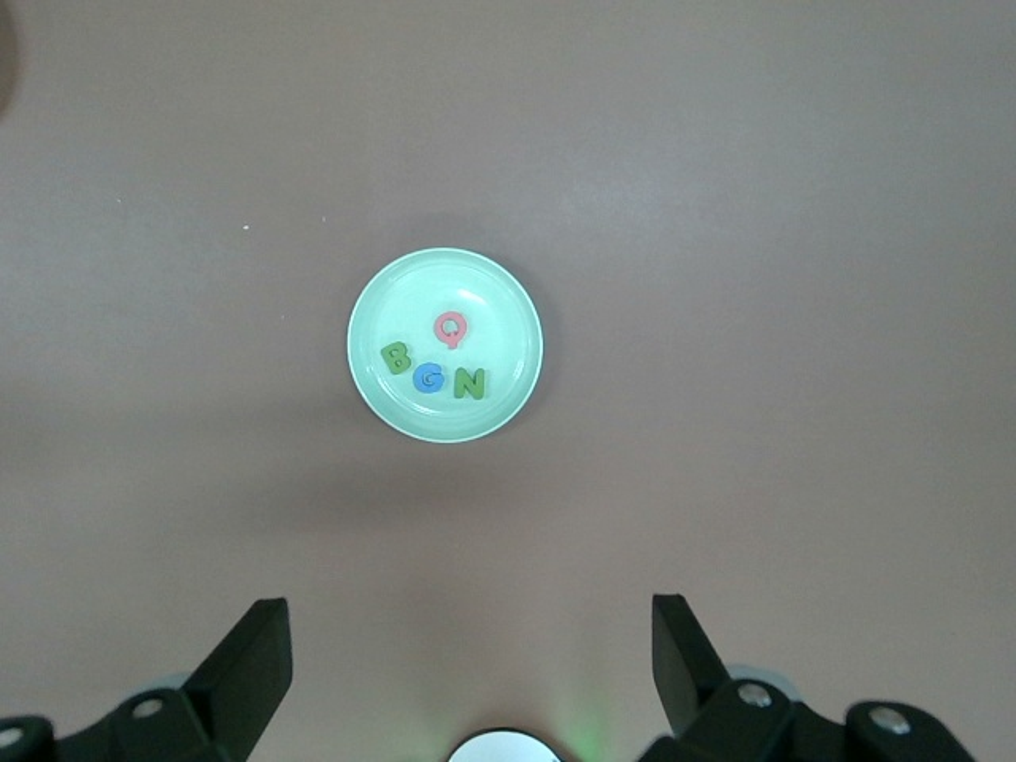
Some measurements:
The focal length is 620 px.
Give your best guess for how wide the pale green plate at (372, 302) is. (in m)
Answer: 0.200 m
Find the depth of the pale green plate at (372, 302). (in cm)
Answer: 62.6 cm
